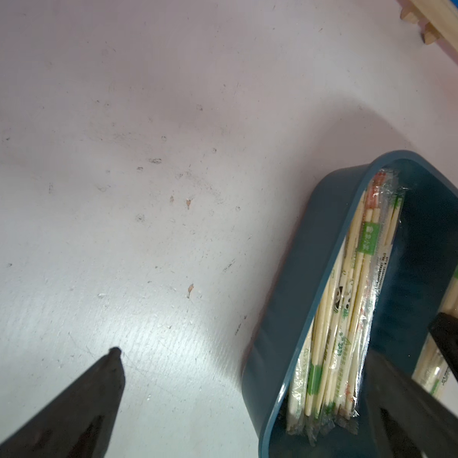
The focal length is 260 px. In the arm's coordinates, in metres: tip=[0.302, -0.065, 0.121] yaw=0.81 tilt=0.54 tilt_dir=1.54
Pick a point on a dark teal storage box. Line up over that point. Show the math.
Dark teal storage box: pixel (436, 215)
Where the gripper would land: (182, 280)
Error right in the picture: about 0.235 m
Error up in the picture: about 0.042 m
Picture right, in the arm's axes = (cos(yaw), sin(yaw)) = (cos(0.81), sin(0.81)) = (0.689, 0.724)
Picture up, in the arm's axes = (-sin(yaw), cos(yaw)) = (-0.724, 0.689)
Move = error right * picture right + error up * picture up = 0.235 * (0.689, 0.724) + 0.042 * (-0.724, 0.689) = (0.132, 0.199) m
Goal = tip + move = (0.302, -0.065) + (0.132, 0.199) = (0.434, 0.134) m
Distance to move = sqrt(0.132^2 + 0.199^2) = 0.239 m
Lined up before the move (within 0.02 m)? 0.239 >= 0.02, so no
